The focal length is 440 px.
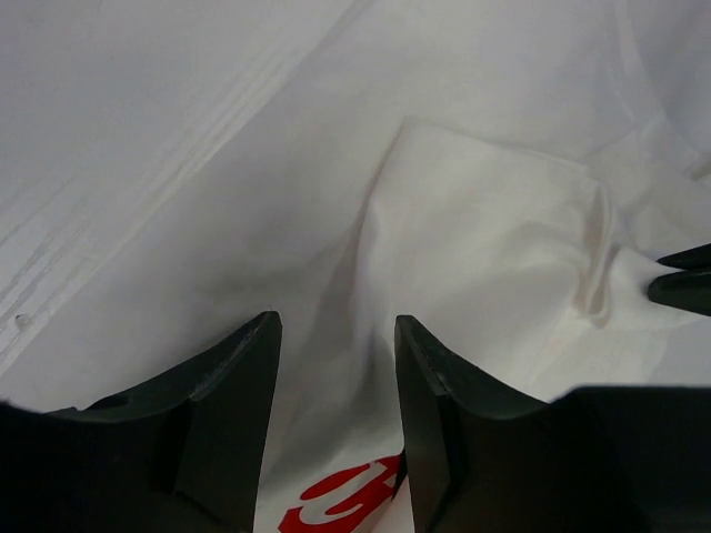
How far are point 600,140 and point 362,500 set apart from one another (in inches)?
7.92

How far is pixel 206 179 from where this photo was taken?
140mm

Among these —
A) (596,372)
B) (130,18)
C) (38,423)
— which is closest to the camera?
(38,423)

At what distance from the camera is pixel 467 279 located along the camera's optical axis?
0.17 meters

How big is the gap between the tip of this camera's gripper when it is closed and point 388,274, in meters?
0.03

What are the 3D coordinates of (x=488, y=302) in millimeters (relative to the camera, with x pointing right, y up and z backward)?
(55, -12, -175)

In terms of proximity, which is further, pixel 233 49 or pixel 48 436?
pixel 233 49

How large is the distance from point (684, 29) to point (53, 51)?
0.31 m

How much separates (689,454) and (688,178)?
0.29 metres

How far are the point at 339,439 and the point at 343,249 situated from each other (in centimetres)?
7.1

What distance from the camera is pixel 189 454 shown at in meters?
0.07

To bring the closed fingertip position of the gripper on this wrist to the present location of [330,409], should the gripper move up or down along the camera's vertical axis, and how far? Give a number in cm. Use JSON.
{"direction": "down", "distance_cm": 3.3}

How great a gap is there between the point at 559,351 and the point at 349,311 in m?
0.11

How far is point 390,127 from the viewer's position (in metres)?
0.17

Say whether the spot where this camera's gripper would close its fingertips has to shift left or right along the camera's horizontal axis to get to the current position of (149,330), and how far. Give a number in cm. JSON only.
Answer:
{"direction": "left", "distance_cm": 5.8}

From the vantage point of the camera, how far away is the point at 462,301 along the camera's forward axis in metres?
0.17

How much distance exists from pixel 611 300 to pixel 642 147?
0.357 ft

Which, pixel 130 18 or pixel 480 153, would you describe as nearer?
pixel 130 18

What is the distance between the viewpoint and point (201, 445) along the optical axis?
77 mm

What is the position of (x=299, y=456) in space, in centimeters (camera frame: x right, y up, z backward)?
(-1.9, -6.7, -15.8)

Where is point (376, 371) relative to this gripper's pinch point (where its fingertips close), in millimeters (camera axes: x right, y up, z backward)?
(15, -19, -12)

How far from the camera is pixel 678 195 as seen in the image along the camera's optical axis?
0.24m

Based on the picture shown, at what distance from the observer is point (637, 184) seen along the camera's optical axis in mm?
221

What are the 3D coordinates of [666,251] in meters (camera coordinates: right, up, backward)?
(0.176, 0.012, -0.239)

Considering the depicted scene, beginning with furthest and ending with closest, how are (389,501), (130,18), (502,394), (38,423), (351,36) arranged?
(389,501) → (351,36) → (130,18) → (502,394) → (38,423)

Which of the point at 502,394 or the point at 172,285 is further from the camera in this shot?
the point at 172,285

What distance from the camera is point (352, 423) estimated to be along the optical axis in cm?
16.2
